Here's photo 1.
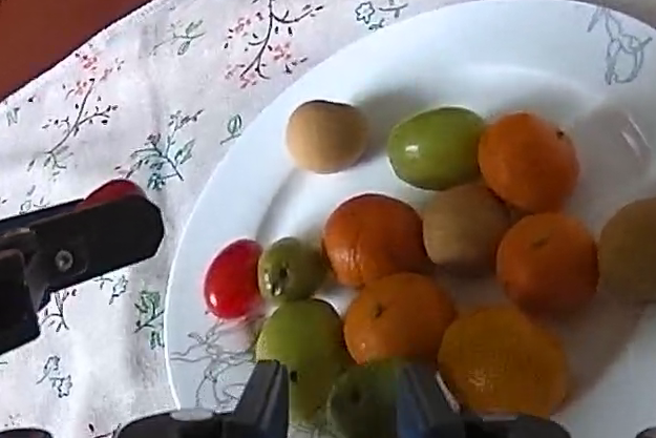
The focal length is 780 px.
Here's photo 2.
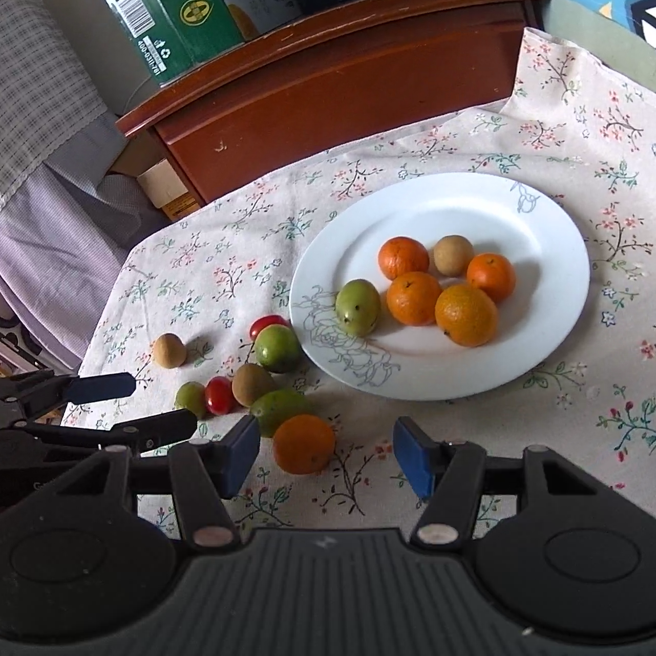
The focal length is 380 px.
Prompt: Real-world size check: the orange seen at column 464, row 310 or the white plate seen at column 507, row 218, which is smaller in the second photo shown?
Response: The orange.

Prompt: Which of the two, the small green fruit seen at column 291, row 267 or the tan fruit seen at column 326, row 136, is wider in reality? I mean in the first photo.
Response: The tan fruit.

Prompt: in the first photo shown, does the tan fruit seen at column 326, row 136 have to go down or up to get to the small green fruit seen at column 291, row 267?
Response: Down.

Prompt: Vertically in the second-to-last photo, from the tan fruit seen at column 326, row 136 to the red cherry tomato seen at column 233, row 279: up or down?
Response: Down.

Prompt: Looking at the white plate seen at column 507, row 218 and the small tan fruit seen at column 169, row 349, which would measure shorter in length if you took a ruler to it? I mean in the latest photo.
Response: The small tan fruit.

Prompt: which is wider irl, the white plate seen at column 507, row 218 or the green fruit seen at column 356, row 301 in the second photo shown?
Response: The white plate.

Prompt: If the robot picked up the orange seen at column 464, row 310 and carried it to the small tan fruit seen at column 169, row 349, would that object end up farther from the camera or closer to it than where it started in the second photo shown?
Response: Farther.

